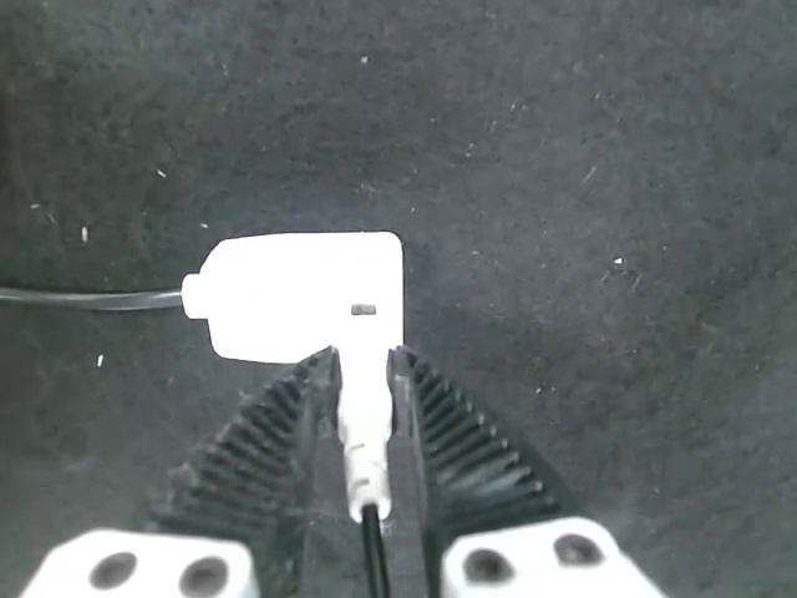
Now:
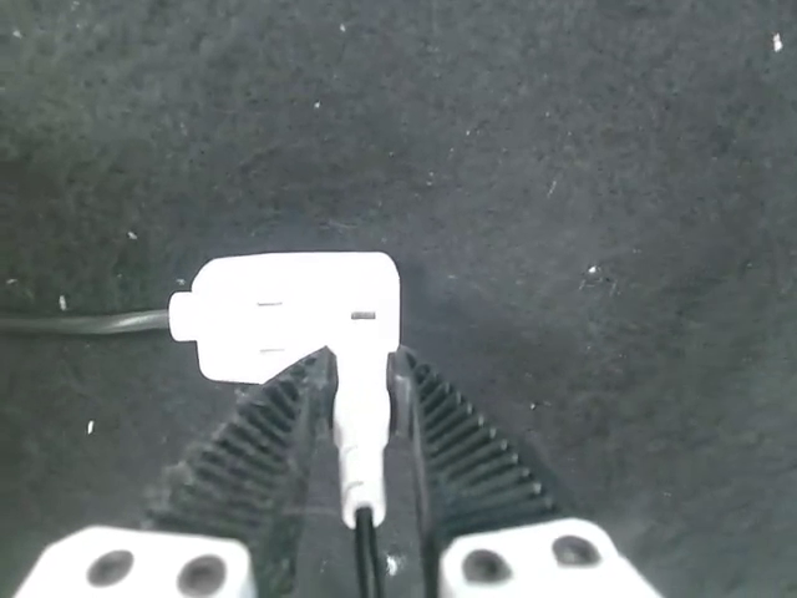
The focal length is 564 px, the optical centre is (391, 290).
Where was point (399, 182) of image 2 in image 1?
[437, 150]
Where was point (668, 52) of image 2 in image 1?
[729, 48]
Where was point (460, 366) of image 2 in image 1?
[472, 342]
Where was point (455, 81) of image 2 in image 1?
[508, 52]
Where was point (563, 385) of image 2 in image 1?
[572, 372]
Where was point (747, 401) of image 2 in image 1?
[751, 409]
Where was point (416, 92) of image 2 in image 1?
[467, 59]
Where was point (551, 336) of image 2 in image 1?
[567, 323]
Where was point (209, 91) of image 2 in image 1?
[256, 34]
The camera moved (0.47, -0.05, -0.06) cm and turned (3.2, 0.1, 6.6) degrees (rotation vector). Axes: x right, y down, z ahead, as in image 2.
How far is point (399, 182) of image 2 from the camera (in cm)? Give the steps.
Match in image 1: (437, 150)
Lens distortion: small
With the camera's turn undone = (437, 150) rotated by (-3.2, -0.1, -6.6) degrees = (421, 179)
Parallax in x = 421 − 399 = 22 px
Pixels from centre = 421 − 391 = 30 px
Depth = (focal length × move right − pixels from centre × move ahead) / parallax = (564 × 0.47 − 30 × (-0.06)) / 22 = (265.08 − (-1.8)) / 22 = 266.88 / 22 = 12.1 cm
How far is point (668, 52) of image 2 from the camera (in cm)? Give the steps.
Match in image 1: (729, 48)
Lens distortion: small
With the camera's turn undone = (729, 48) rotated by (-3.2, -0.1, -6.6) degrees = (692, 49)
Parallax in x = 692 − 668 = 24 px
Pixels from centre = 692 − 391 = 301 px
Depth = (focal length × move right − pixels from centre × move ahead) / parallax = (564 × 0.47 − 301 × (-0.06)) / 24 = (265.08 − (-18.06)) / 24 = 283.14 / 24 = 11.8 cm
